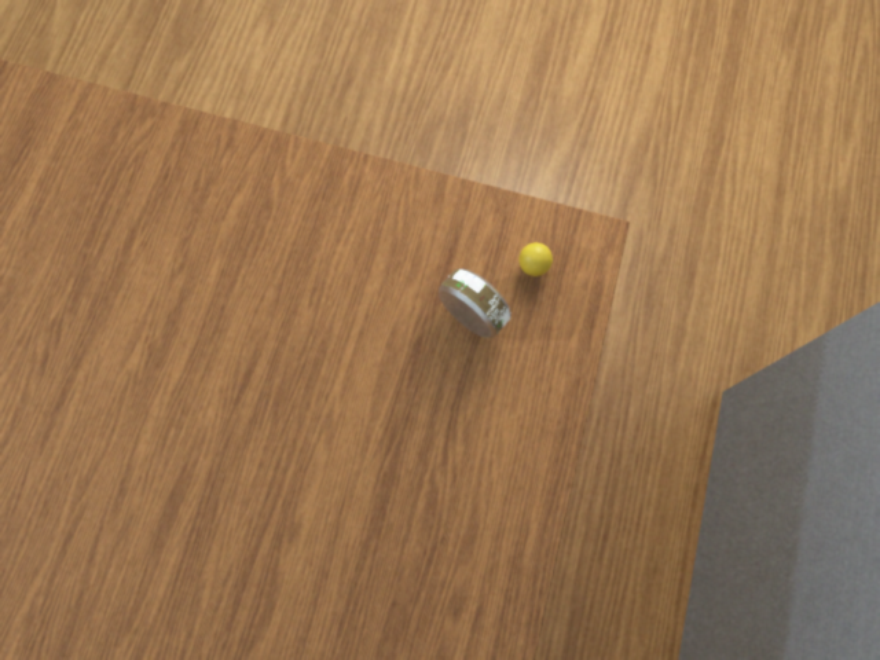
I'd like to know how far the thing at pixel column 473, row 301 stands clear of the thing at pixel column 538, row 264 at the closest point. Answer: 6 cm
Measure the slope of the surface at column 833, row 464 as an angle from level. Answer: 90 degrees
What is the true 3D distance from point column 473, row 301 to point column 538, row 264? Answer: 11 cm
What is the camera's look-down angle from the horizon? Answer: 73 degrees
